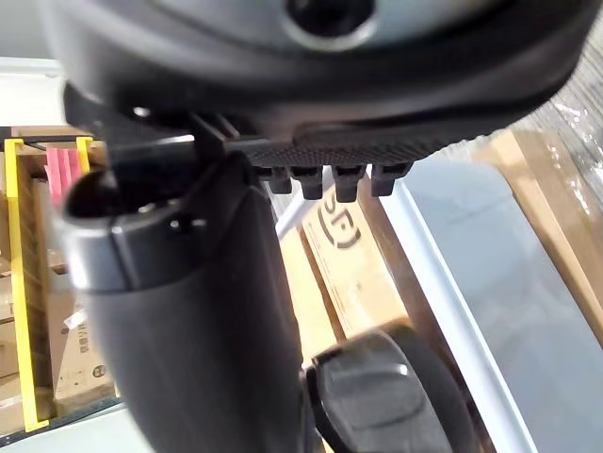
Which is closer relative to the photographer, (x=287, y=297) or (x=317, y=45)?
(x=317, y=45)

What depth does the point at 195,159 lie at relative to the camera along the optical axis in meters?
0.052

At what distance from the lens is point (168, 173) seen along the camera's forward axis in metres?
0.052

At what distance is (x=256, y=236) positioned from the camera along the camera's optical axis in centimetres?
6.2

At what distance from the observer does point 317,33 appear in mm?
41

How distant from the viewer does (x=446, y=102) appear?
0.050 m

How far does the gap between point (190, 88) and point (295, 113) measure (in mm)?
18

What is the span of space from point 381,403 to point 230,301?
12.4cm

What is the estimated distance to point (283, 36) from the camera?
0.041 metres

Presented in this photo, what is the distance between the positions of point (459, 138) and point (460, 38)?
1.01 inches

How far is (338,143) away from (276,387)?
5.9cm

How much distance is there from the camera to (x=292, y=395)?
0.075 meters

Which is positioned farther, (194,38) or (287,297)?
(287,297)

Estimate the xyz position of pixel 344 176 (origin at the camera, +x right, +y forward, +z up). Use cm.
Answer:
(1.7, 13.1, 2.6)

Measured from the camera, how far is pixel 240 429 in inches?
2.41

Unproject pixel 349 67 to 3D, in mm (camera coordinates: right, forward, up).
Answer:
(6, 43, 25)

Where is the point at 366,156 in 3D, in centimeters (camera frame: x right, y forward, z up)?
(1.6, 7.8, 2.1)

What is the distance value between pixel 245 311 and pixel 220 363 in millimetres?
10

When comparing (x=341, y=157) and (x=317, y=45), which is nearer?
(x=317, y=45)

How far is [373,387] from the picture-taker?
14.2 cm
